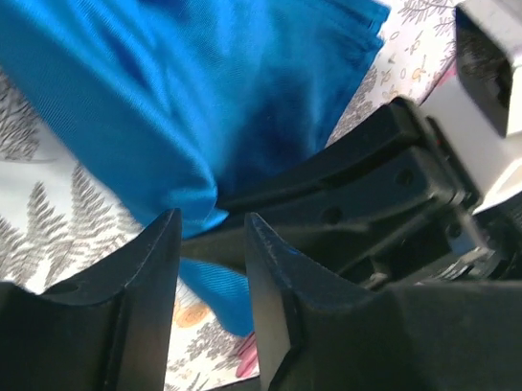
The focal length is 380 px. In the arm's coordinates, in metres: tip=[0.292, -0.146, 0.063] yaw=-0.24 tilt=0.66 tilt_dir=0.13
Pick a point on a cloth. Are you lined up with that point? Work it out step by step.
Cloth: at (187, 88)
Going straight down, the gripper lands at: (155, 163)
Gap right in the picture ≈ 0.017 m
Gap up in the picture ≈ 0.035 m
Picture right, in the arm's axes = (cos(yaw), sin(yaw)) = (cos(-0.24), sin(-0.24)) = (0.971, -0.238)
Picture up, in the arm's axes = (-sin(yaw), cos(yaw)) = (0.238, 0.971)
Move = gap right * picture right + gap up * picture up = 0.017 * (0.971, -0.238) + 0.035 * (0.238, 0.971) = (0.025, 0.030) m
New position = tip + move = (0.292, -0.146) + (0.025, 0.030) = (0.317, -0.116) m
Distance to move = sqrt(0.025^2 + 0.030^2) = 0.039 m
Lined up (within 0.02 m)? 0.039 >= 0.02, so no
